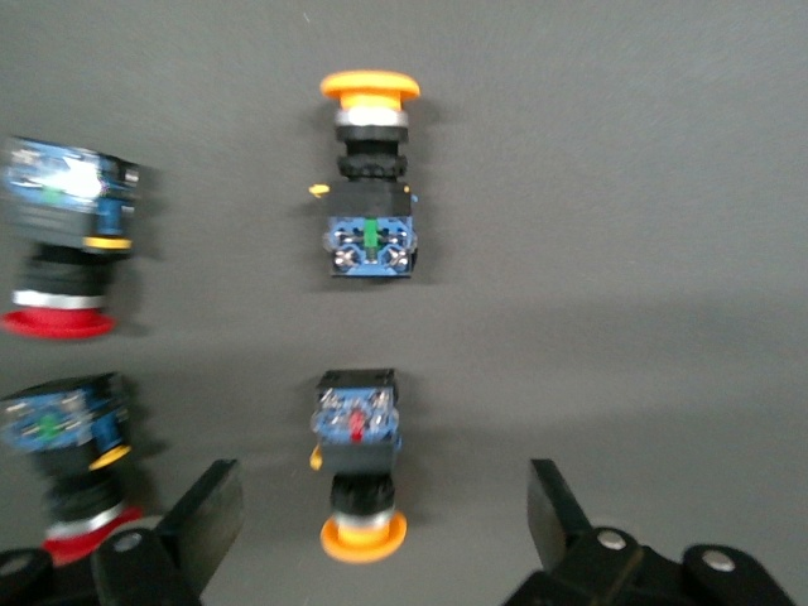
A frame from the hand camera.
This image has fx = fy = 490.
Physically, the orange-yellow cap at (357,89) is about 0.04m in length.
